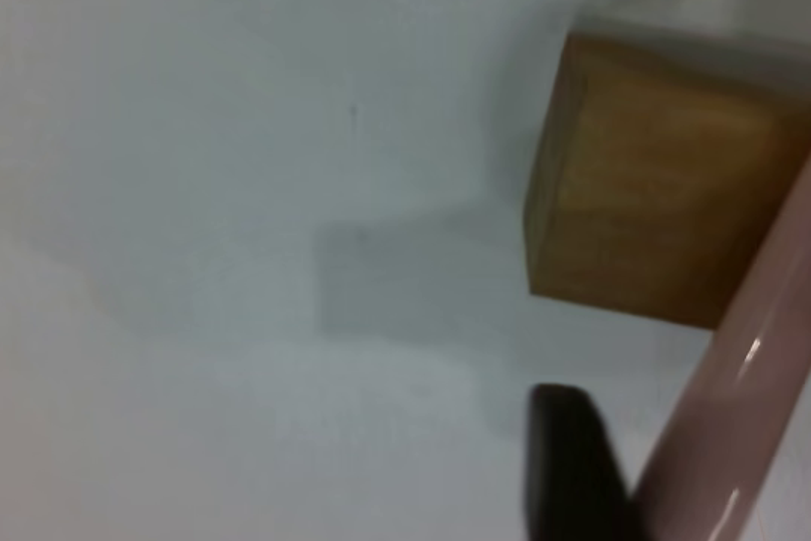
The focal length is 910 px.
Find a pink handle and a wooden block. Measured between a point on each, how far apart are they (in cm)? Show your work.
Pink handle: pixel (755, 386), depth ≈ 11.1 cm
Wooden block: pixel (674, 199), depth ≈ 12.0 cm
Difference in the image plane ≈ 2.3 cm
Depth difference = 12.0 - 11.1 = 0.9 cm
Straight-line distance = √(difference in the image plane² + depth difference²) = √(2.3² + 0.9²) = 2.5 cm
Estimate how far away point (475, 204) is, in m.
0.148
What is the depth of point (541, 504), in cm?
9.3
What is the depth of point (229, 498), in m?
0.175
